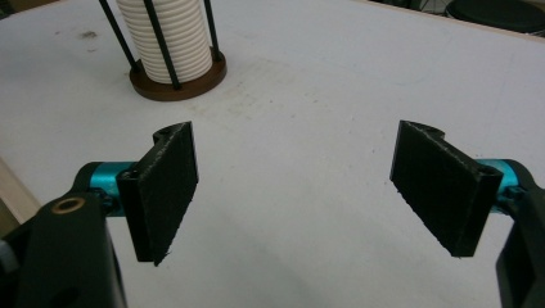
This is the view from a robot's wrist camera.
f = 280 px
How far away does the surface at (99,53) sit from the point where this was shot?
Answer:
I'd say 36.4 centimeters.
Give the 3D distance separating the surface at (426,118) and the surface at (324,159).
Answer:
Estimated: 11.2 centimeters.
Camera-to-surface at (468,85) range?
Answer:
Roughly 29.4 centimeters.
